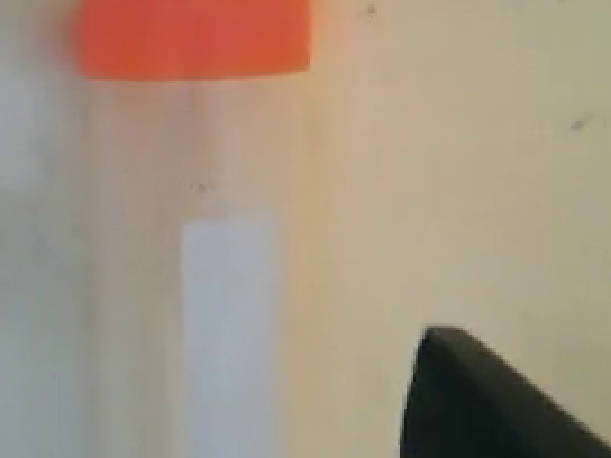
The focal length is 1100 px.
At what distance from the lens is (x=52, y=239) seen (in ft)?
0.557

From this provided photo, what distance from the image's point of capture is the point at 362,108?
0.643ft

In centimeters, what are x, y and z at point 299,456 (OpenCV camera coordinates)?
(-0.1, 3.9, 20.0)

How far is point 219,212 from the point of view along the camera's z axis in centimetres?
18.5

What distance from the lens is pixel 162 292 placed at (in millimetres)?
182

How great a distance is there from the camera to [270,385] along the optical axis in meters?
0.195

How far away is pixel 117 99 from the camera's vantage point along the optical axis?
0.566 ft

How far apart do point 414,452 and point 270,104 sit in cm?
7.9

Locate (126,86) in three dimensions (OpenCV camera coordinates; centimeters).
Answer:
(-2.8, -2.2, 17.3)

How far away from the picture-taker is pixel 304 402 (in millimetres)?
199

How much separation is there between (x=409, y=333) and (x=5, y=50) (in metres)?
0.091

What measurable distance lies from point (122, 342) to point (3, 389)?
21mm

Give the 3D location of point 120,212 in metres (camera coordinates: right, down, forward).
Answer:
(-0.029, -0.002, 0.176)

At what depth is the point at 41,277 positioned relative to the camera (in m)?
0.170

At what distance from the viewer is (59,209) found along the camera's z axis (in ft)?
0.557
